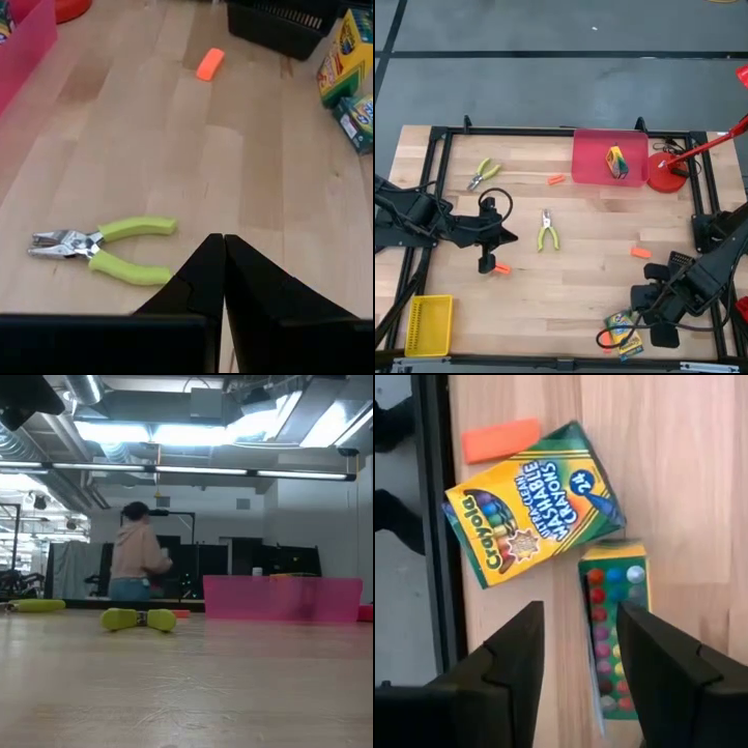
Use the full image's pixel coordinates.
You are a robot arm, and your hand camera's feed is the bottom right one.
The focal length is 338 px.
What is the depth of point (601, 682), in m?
0.147
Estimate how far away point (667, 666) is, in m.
0.071
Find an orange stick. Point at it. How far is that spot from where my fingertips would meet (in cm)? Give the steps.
Where the fingertips would meet: at (586, 617), depth ≈ 10.9 cm
Orange stick: at (499, 440), depth ≈ 23.3 cm
Forward = object depth - fingertip depth = 23.3 - 10.9 = 12.4 cm
Right of the fingertips ≈ -4.8 cm
Down from the fingertips ≈ -10.1 cm
Distance = sqrt(forward^2 + right^2 + down^2) = sqrt(12.4^2 + (-4.8)^2 + (-10.1)^2) = 16.7 cm
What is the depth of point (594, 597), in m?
0.141
